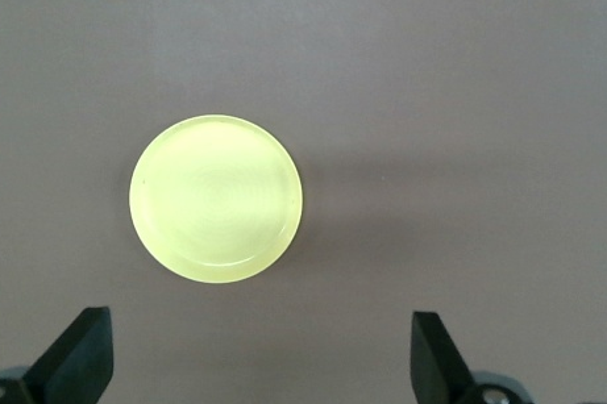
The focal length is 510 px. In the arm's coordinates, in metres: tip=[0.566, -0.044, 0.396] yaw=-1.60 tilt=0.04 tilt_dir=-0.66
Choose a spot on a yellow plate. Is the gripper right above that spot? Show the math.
Yellow plate: pixel (215, 190)
Where the gripper would land: (278, 160)
Error right in the picture: about -0.070 m
Error up in the picture: about -0.032 m
Picture right, in the arm's axes = (cos(yaw), sin(yaw)) = (cos(-1.60), sin(-1.60)) = (-0.029, -1.000)
Picture up, in the arm's axes = (-sin(yaw), cos(yaw)) = (1.000, -0.029)
Move = error right * picture right + error up * picture up = -0.070 * (-0.029, -1.000) + (-0.032) * (1.000, -0.029) = (-0.030, 0.071) m
Goal = tip + move = (0.566, -0.044) + (-0.030, 0.071) = (0.536, 0.027) m
Length of the move = sqrt((-0.030)^2 + 0.071^2) = 0.077 m
Lined up (within 0.02 m)? 0.077 >= 0.02, so no
